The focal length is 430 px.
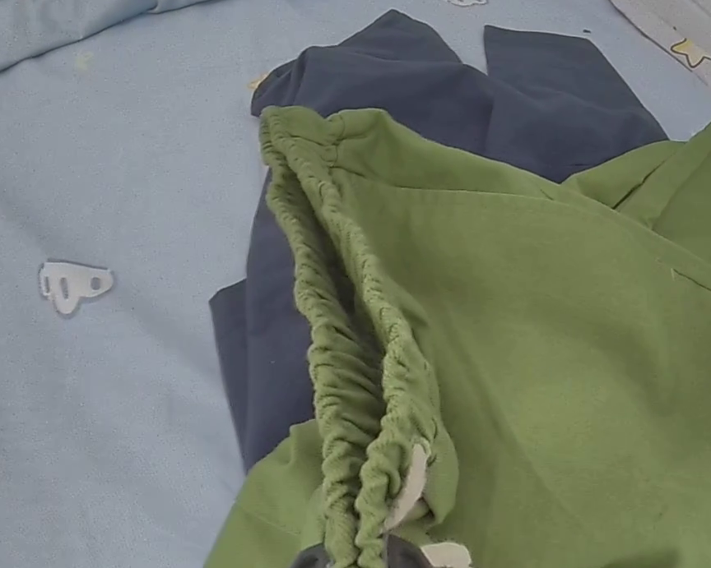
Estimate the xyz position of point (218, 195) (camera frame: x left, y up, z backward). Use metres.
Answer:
(0.079, 0.052, -0.239)

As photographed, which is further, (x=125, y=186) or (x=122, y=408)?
(x=125, y=186)

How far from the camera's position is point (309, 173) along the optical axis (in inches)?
5.43

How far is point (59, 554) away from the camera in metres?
0.139

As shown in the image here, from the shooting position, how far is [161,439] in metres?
0.168

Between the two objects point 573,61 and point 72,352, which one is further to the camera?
point 573,61

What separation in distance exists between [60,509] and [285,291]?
145 millimetres

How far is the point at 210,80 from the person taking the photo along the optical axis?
0.993 feet

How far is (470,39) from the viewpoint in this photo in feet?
1.074

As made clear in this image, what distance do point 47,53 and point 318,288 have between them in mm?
481

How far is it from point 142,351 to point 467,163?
0.170 meters

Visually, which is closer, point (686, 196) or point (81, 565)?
point (81, 565)

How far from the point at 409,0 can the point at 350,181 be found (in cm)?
31.2

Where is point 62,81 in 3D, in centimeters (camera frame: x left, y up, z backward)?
(26.7, 19.3, -32.9)

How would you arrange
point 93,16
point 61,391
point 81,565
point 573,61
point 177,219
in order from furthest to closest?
1. point 93,16
2. point 573,61
3. point 177,219
4. point 61,391
5. point 81,565

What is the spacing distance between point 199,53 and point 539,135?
0.278 meters

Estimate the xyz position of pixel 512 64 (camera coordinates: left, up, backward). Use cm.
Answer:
(-11.7, 16.6, -29.4)

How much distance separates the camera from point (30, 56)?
367mm

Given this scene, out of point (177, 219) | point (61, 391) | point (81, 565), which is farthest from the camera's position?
point (177, 219)

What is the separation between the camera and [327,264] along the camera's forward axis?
4.87 inches

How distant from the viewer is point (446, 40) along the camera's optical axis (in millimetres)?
325

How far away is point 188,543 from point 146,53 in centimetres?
38.7

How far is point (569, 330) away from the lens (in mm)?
157
